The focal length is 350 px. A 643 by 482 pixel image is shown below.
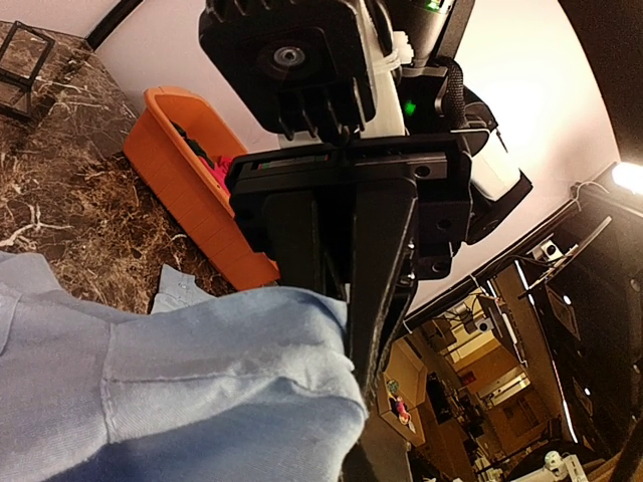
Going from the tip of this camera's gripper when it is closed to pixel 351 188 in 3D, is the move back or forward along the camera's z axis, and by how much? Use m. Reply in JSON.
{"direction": "forward", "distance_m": 0.026}

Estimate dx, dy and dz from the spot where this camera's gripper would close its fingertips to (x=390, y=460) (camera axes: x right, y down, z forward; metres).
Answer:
(0.162, 0.409, 0.527)

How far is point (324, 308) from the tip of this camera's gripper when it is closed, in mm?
35

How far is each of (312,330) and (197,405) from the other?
3.7 cm

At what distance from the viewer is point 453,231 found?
141 mm

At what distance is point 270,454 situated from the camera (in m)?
0.066

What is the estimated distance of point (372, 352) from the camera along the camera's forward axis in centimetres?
9.9

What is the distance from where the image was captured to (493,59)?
0.604m

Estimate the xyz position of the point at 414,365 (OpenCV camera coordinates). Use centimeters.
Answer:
(31.1, 37.7, 98.1)

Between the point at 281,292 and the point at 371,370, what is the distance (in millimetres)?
37

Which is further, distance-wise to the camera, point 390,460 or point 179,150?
point 390,460

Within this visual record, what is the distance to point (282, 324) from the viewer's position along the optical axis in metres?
0.092

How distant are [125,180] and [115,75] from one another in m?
0.405

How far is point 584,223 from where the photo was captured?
674 mm

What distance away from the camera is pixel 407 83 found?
195 mm

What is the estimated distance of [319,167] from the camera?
12.7 cm

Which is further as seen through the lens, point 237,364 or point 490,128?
point 490,128

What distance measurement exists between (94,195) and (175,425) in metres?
0.401

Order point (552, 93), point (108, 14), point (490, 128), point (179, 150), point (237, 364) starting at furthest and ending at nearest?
point (552, 93)
point (108, 14)
point (179, 150)
point (490, 128)
point (237, 364)

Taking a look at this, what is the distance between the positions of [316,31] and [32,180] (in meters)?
0.379

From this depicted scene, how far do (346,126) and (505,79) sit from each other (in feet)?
2.440

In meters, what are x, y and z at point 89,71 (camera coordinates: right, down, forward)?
(-0.419, -0.320, 0.499)

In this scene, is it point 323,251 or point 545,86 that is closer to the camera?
point 323,251

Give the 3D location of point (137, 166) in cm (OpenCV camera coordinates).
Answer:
(-26.9, -11.6, 47.3)

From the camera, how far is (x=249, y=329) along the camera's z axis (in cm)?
9.0

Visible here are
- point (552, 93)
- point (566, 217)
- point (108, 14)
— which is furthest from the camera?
point (566, 217)

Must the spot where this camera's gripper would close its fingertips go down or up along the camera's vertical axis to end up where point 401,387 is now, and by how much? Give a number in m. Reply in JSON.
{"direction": "down", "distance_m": 0.346}
